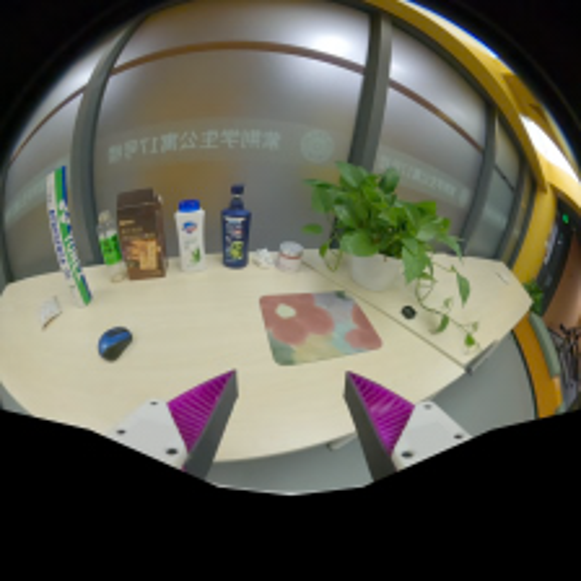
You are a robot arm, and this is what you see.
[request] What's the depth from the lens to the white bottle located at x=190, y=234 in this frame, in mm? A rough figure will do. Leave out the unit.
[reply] 539
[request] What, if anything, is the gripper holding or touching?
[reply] The gripper is open and is not holding anything.
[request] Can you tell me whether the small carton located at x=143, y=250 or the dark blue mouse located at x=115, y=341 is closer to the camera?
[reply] dark blue mouse
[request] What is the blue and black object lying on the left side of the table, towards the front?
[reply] It is a computer mouse.
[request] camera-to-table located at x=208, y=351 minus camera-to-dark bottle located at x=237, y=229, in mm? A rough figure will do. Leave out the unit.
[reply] -162
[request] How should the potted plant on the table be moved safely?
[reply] Grip the pot, avoiding the trailing leaves.
